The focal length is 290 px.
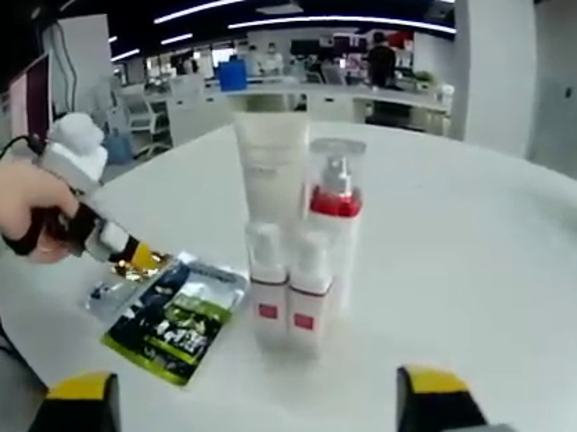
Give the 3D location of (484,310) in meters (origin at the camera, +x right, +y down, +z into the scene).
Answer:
(0.227, 0.099, 0.263)

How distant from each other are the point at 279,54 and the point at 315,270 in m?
6.08

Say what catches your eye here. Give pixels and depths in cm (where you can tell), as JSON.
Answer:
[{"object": "white tube", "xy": [271, 169], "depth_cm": 21.8}, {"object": "red band", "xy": [332, 212]}, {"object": "green-black sachet", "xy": [172, 315], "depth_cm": 26.7}]

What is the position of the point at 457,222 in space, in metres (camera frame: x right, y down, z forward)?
(0.285, 0.004, 0.432)

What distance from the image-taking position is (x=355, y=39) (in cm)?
415.6

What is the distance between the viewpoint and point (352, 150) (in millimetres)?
197

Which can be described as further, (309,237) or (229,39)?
(229,39)

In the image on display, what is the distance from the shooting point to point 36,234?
0.19 meters

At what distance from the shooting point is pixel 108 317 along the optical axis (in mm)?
262

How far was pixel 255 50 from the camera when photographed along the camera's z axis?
210.25 inches

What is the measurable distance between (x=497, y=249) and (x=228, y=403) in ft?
1.39

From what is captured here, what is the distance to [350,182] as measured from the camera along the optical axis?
0.20 meters

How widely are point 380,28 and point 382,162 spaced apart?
5584mm

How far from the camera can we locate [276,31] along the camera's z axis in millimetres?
5040

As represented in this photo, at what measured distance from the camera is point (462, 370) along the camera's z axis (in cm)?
20.4

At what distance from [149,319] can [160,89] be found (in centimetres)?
355.7

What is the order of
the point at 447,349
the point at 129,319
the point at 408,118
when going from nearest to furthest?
the point at 447,349
the point at 129,319
the point at 408,118

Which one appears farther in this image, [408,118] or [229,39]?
[229,39]
